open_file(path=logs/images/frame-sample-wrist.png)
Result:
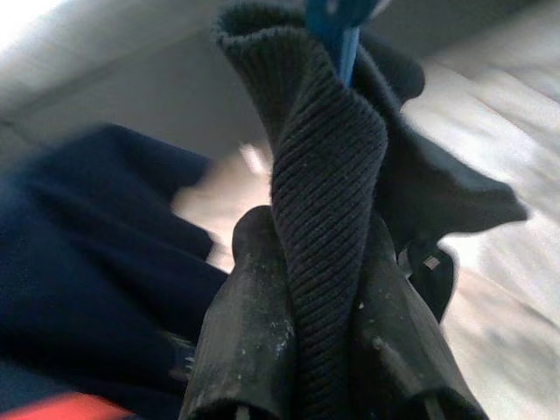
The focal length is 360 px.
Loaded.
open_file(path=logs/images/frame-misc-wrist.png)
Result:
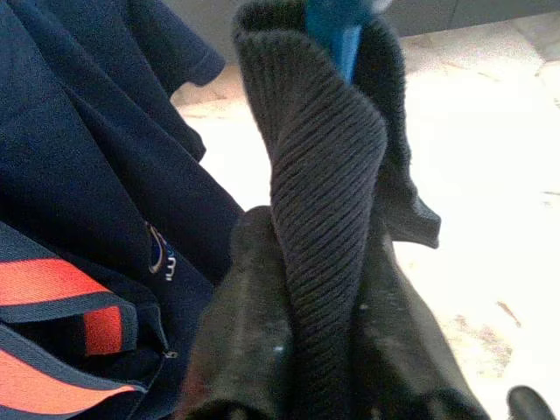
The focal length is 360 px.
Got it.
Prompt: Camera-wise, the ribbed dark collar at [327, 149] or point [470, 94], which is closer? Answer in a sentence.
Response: Weighing the ribbed dark collar at [327, 149] against point [470, 94] for camera distance, the nearer is the ribbed dark collar at [327, 149].

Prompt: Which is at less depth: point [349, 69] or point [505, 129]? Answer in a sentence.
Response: Of point [349, 69] and point [505, 129], the lower depth value goes to point [349, 69].

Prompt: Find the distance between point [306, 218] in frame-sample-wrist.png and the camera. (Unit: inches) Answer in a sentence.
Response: The estimated depth of point [306, 218] in frame-sample-wrist.png from the camera is 2.4 in.

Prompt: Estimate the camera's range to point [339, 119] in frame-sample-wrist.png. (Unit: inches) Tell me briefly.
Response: Point [339, 119] in frame-sample-wrist.png is at a depth of 2.3 in.

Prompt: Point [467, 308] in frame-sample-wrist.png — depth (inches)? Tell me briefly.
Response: Point [467, 308] in frame-sample-wrist.png sits 28.0 in from the camera.

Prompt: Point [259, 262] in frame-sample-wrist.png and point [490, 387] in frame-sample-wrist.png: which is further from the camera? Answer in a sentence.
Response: Between point [259, 262] in frame-sample-wrist.png and point [490, 387] in frame-sample-wrist.png, the greater distance from the camera belongs to point [490, 387] in frame-sample-wrist.png.

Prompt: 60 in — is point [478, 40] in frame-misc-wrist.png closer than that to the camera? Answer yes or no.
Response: Yes.

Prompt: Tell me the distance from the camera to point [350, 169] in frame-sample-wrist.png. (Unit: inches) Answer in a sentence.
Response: The z-distance from the camera to point [350, 169] in frame-sample-wrist.png is 2.4 in.

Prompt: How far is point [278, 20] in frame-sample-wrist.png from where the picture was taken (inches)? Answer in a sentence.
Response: Relative to the camera, point [278, 20] in frame-sample-wrist.png sits at a depth of 2.6 in.

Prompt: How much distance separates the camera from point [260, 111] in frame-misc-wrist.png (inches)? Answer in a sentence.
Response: The distance between the camera and point [260, 111] in frame-misc-wrist.png comes out to 2.6 in.

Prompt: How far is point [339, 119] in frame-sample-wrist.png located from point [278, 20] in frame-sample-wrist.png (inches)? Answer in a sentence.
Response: The segment joining point [339, 119] in frame-sample-wrist.png and point [278, 20] in frame-sample-wrist.png has a length of 1.0 in.

